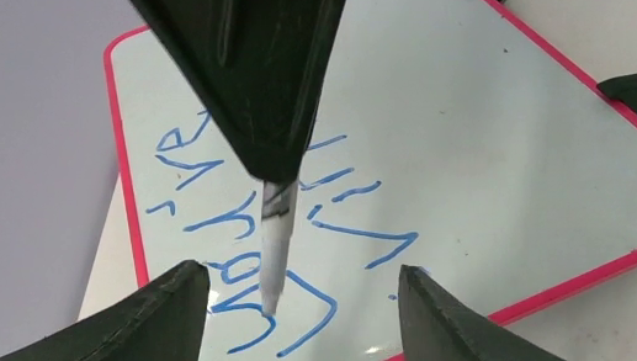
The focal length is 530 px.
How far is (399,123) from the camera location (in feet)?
1.038

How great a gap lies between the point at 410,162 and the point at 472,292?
3.38 inches

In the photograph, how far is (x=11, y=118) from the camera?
2.121 ft

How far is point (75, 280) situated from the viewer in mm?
674

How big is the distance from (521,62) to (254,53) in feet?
0.840

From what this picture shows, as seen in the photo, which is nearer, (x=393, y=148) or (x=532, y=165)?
(x=532, y=165)

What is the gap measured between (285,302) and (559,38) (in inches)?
10.37

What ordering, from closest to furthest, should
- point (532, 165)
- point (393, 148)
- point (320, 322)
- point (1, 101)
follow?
1. point (320, 322)
2. point (532, 165)
3. point (393, 148)
4. point (1, 101)

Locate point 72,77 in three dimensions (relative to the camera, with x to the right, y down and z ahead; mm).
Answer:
(-329, -138, 720)

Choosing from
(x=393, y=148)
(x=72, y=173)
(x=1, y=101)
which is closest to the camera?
(x=393, y=148)

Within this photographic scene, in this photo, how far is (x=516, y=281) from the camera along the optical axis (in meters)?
0.236

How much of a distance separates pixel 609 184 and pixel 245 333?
0.191 m

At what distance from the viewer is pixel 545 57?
33.5 cm

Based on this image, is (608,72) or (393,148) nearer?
(393,148)

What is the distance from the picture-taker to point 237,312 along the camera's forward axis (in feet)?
0.824

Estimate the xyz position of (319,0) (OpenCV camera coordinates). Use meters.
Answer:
(0.000, -0.039, 0.118)

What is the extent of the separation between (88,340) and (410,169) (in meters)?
0.224

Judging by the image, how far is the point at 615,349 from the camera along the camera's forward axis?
0.886ft

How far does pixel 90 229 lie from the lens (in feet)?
2.307

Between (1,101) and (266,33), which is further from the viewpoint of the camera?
(1,101)

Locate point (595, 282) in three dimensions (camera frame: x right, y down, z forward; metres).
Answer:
(0.122, 0.045, 0.230)

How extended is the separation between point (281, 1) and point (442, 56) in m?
0.253

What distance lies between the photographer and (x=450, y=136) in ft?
0.995
